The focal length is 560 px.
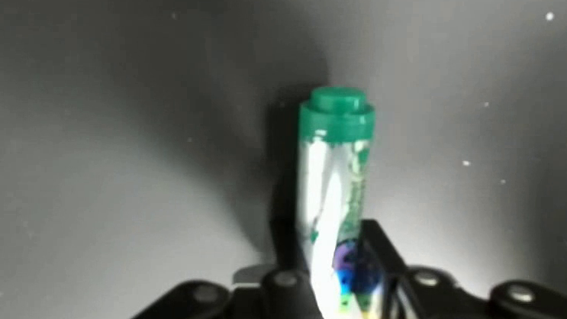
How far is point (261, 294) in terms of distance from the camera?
0.420ft

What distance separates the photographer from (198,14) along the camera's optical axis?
0.492 ft

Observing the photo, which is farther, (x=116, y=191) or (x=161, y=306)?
(x=116, y=191)

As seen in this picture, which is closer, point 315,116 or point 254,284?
point 315,116

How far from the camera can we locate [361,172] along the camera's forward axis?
0.149 m

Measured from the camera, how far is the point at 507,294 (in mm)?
125

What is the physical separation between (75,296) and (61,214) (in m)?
0.029

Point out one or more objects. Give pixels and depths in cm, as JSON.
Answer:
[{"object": "marker", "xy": [332, 191], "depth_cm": 14.7}]

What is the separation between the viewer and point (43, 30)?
0.479 feet

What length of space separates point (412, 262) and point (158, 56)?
4.05 inches

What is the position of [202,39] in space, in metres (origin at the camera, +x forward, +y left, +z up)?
(0.152, 0.022, 0.032)

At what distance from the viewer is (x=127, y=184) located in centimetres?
16.3

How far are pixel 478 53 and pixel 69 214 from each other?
12.7 cm

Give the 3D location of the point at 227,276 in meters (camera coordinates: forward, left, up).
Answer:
(0.178, 0.018, -0.038)

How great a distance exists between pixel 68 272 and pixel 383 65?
0.114 m

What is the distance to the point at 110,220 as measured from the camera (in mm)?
166

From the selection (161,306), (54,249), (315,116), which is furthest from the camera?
(54,249)

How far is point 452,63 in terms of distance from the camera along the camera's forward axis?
16.4 centimetres
